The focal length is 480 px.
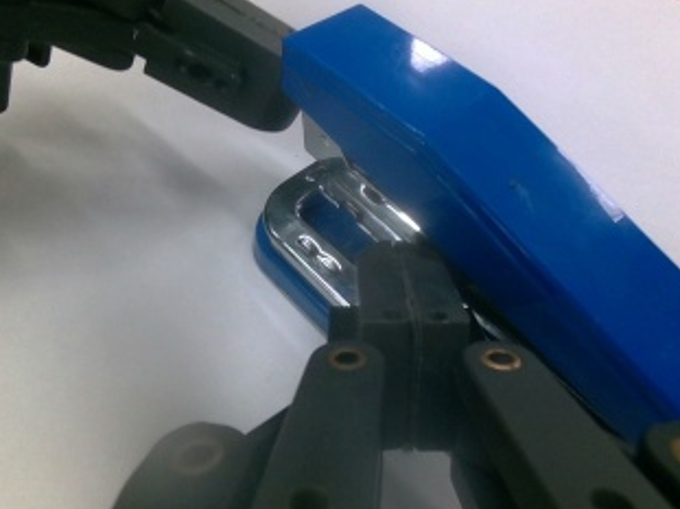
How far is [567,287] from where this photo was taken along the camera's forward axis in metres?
0.08

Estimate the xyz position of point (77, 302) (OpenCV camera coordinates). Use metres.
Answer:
(-0.071, 0.013, 0.130)

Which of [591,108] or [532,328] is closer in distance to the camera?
[532,328]

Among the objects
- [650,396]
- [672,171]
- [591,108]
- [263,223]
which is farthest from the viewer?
[591,108]

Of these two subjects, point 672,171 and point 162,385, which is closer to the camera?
point 162,385

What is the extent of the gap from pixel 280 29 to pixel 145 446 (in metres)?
0.10

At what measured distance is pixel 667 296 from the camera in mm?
77

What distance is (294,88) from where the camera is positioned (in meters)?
0.10

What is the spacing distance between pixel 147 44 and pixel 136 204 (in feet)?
0.19

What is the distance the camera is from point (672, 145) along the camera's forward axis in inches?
6.31

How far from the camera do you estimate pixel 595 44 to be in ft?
0.65

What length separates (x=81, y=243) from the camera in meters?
0.14

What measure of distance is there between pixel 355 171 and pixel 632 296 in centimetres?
6.7

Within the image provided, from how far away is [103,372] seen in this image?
11.8 cm

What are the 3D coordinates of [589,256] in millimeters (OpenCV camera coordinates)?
(42, 0, 78)

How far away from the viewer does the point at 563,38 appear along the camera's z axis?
20.1 centimetres

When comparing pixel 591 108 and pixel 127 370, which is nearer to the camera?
pixel 127 370

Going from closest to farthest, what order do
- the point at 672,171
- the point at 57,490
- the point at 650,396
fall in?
the point at 650,396 < the point at 57,490 < the point at 672,171

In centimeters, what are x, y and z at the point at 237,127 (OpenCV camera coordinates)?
(-3.7, -4.6, 17.2)

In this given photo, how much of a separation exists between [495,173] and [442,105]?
1.7 centimetres

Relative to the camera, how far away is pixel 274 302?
0.419 feet

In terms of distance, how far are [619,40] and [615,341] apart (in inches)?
7.12

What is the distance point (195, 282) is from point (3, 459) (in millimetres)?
57
